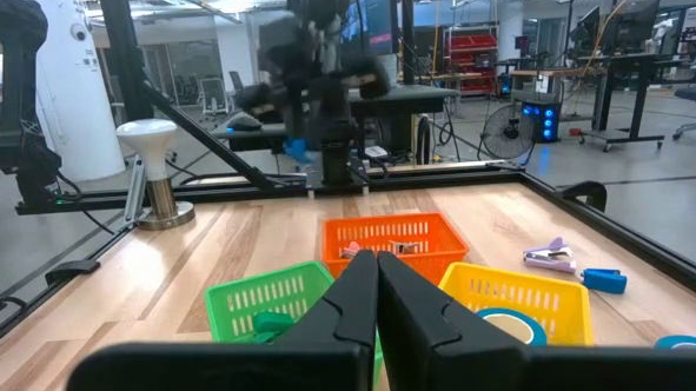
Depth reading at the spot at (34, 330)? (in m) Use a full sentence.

From the viewpoint of this photo, the spot at (34, 330) is 0.39 meters away.

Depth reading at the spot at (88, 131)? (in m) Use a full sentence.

From the viewpoint of this photo, the spot at (88, 131) is 3.23 meters away.

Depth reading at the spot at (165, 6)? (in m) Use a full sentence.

From the viewpoint of this photo, the spot at (165, 6) is 3.76 meters away.

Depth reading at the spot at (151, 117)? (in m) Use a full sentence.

From the viewpoint of this photo, the spot at (151, 117) is 0.69 meters away.

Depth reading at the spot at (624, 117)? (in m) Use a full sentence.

From the viewpoint of this photo, the spot at (624, 117) is 4.10 meters away.

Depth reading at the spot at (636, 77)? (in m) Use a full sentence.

From the viewpoint of this photo, the spot at (636, 77) is 3.81 meters away.

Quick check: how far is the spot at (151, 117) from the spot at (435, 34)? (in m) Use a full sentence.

From the spot at (151, 117) to the spot at (435, 34) it is 3.94 meters.

